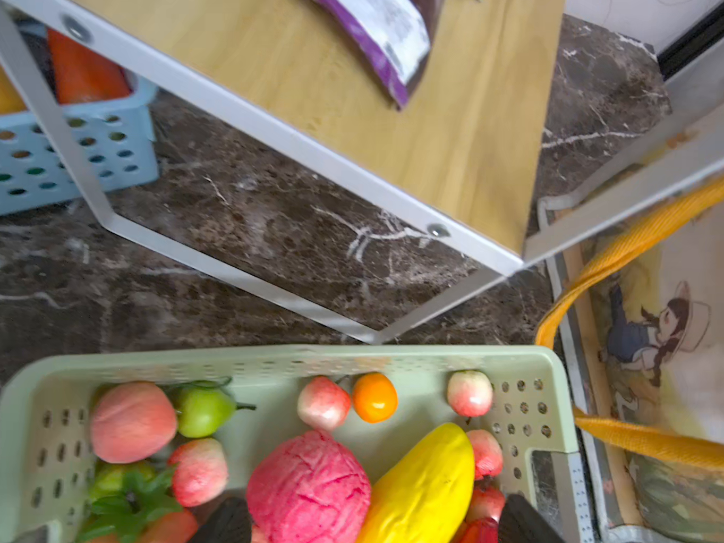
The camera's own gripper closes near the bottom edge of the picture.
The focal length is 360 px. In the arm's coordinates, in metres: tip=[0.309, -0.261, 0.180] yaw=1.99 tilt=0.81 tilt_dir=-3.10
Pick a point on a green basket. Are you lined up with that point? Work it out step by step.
Green basket: pixel (252, 358)
Spot straight below the gripper: (295, 472)
Gap right in the picture ~ -0.027 m
Gap up in the picture ~ 0.053 m
Picture right, in the arm's axes = (cos(yaw), sin(yaw)) = (cos(1.99), sin(1.99)) = (-0.407, 0.913)
Picture up, in the arm's axes = (-sin(yaw), cos(yaw)) = (-0.913, -0.407)
Move = gap right * picture right + gap up * picture up = -0.027 * (-0.407, 0.913) + 0.053 * (-0.913, -0.407) = (-0.037, -0.046) m
New position = tip + move = (0.309, -0.261) + (-0.037, -0.046) = (0.272, -0.307) m
Distance to move = sqrt((-0.037)**2 + (-0.046)**2) = 0.059 m
Lined up (within 0.02 m)? 0.059 >= 0.02, so no
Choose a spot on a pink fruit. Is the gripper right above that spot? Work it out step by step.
Pink fruit: pixel (307, 499)
Spot straight below the gripper: (295, 472)
Gap right in the picture ~ 0.005 m
Gap up in the picture ~ -0.012 m
Picture right, in the arm's axes = (cos(yaw), sin(yaw)) = (cos(1.99), sin(1.99)) = (-0.407, 0.913)
Picture up, in the arm's axes = (-sin(yaw), cos(yaw)) = (-0.913, -0.407)
Move = gap right * picture right + gap up * picture up = 0.005 * (-0.407, 0.913) + (-0.012) * (-0.913, -0.407) = (0.009, 0.009) m
New position = tip + move = (0.309, -0.261) + (0.009, 0.009) = (0.318, -0.252) m
Distance to move = sqrt(0.009**2 + 0.009**2) = 0.013 m
Lined up (within 0.02 m)? 0.013 < 0.02, so yes
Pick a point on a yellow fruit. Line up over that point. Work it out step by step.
Yellow fruit: pixel (411, 522)
Spot straight below the gripper: (295, 472)
Gap right in the picture ~ 0.071 m
Gap up in the picture ~ -0.030 m
Picture right, in the arm's axes = (cos(yaw), sin(yaw)) = (cos(1.99), sin(1.99)) = (-0.407, 0.913)
Picture up, in the arm's axes = (-sin(yaw), cos(yaw)) = (-0.913, -0.407)
Move = gap right * picture right + gap up * picture up = 0.071 * (-0.407, 0.913) + (-0.030) * (-0.913, -0.407) = (-0.002, 0.077) m
New position = tip + move = (0.309, -0.261) + (-0.002, 0.077) = (0.307, -0.184) m
Distance to move = sqrt((-0.002)**2 + 0.077**2) = 0.077 m
Already lined up (within 0.02 m)? 0.077 >= 0.02, so no
